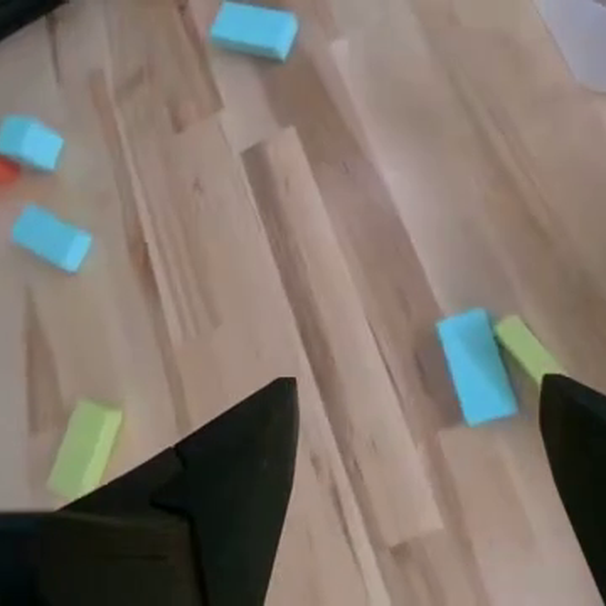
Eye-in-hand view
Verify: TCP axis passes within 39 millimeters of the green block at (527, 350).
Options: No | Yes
No
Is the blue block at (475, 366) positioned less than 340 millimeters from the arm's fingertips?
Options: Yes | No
Yes
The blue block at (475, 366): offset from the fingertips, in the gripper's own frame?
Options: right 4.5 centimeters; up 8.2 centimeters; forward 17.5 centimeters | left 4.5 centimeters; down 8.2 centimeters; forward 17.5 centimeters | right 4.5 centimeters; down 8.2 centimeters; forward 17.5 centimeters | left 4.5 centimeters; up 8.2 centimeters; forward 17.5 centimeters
right 4.5 centimeters; down 8.2 centimeters; forward 17.5 centimeters
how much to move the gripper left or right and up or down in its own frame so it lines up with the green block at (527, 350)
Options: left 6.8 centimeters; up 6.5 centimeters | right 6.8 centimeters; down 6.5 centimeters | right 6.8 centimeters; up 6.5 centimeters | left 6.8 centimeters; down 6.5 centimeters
right 6.8 centimeters; down 6.5 centimeters
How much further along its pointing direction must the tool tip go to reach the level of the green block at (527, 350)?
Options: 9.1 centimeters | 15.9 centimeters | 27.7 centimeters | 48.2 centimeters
15.9 centimeters
